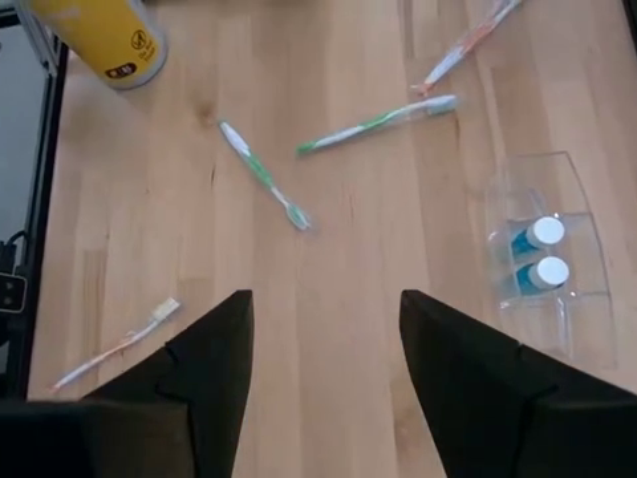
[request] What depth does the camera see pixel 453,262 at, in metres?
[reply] About 0.455 metres from the camera.
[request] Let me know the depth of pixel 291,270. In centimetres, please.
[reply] Somewhere near 47.7 centimetres.
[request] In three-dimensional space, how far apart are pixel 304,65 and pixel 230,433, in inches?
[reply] roughly 20.6 inches
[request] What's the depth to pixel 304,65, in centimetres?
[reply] It's 53.8 centimetres away.
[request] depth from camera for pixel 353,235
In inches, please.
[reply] I'd say 18.8 inches.
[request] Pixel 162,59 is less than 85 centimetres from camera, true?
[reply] Yes.
